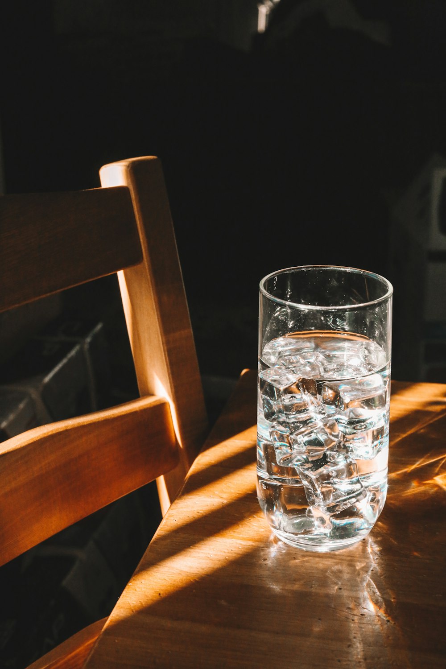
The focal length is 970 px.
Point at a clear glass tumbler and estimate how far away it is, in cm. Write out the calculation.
Location: (324, 404)
Edge pixels: (320, 551), (325, 266)
Size in pixels = √((325 - 320)² + (551 - 266)²) = 285 px
Actual size ≈ 15.0 cm
Distance = focal length × actual size / size in pixels = 970 × 15.0 / 285 = 51.1 cm
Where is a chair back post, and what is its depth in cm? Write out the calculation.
Location: (161, 314)
Edge pixels: (137, 159), (164, 512)
Size in pixels = √((164 - 137)² + (512 - 159)²) = 354 px
Actual size ≈ 23.9 cm
Distance = focal length × actual size / size in pixels = 970 × 23.9 / 354 = 65.5 cm
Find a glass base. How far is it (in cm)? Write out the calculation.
Location: (318, 542)
Edge pixels: (276, 536), (365, 536)
Size in pixels = 365 - 276 = 89 px
Actual size ≈ 4.8 cm
Distance = focal length × actual size / size in pixels = 970 × 4.8 / 89 = 52.3 cm
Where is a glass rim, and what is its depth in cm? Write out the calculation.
Location: (327, 306)
Edge pixels: (258, 286), (392, 289)
Size in pixels = √((392 - 258)² + (289 - 286)²) = 134 px
Actual size ≈ 7.0 cm
Distance = focal length × actual size / size in pixels = 970 × 7.0 / 134 = 50.7 cm
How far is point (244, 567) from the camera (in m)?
0.51
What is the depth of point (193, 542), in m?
0.53
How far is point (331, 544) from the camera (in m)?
0.52
